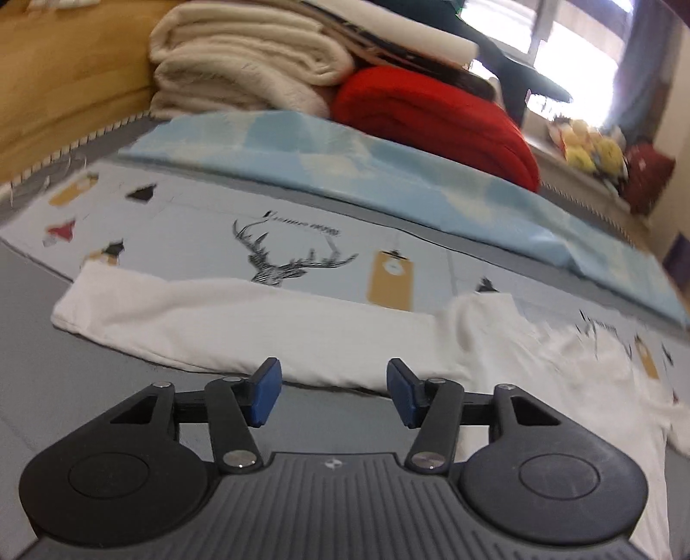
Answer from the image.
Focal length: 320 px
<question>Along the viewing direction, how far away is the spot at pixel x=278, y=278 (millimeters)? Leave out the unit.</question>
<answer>415</answer>
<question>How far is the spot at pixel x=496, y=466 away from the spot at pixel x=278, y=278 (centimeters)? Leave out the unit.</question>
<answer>38.0</answer>
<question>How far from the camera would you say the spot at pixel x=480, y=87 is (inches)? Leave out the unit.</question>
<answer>26.8</answer>
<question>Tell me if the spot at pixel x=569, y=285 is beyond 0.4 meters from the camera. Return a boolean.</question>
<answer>true</answer>
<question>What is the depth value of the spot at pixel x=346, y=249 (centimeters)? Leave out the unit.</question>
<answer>48.8</answer>
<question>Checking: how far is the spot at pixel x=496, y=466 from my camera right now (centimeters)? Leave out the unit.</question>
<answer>5.4</answer>
